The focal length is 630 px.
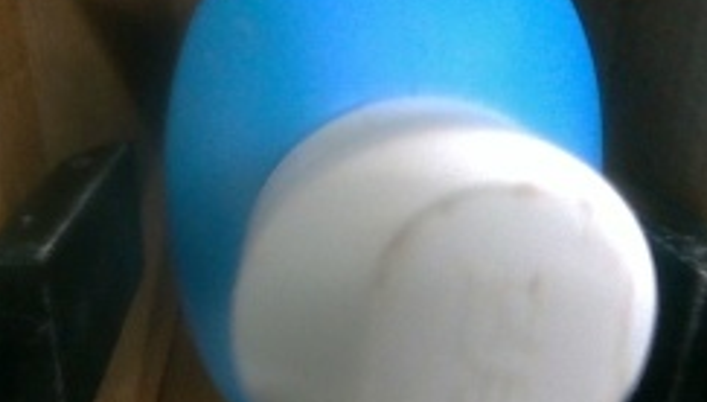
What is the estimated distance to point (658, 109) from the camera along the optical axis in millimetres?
80

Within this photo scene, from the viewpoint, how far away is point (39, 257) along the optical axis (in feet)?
0.208

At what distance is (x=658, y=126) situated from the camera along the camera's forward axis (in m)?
0.081

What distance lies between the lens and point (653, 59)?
8.2cm

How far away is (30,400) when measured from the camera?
0.222ft

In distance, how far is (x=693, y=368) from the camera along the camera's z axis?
7.3cm

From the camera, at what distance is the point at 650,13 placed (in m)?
0.094

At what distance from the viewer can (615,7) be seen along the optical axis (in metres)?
0.087

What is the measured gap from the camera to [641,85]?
8.3 cm
